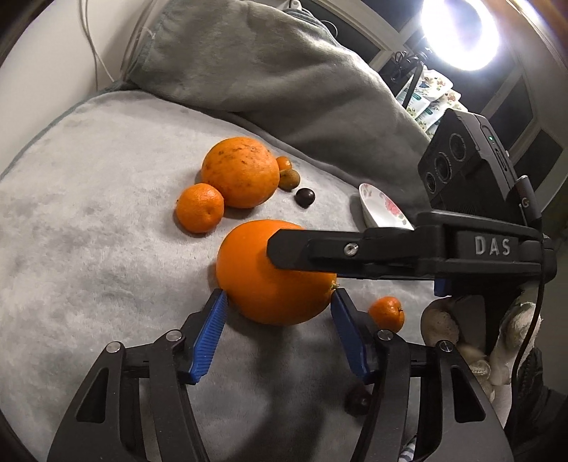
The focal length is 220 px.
From where the picture was taken, the surface at <208, 397> is about nine centimetres away.
The depth of the surface at <129, 238> is twelve centimetres.
The surface at <109, 283> is at a depth of ten centimetres.
Relative to the camera, the surface at <352, 387> is deeper than the surface at <366, 268> by five centimetres.
Measured from the camera, the surface at <208, 374> is ten centimetres away.
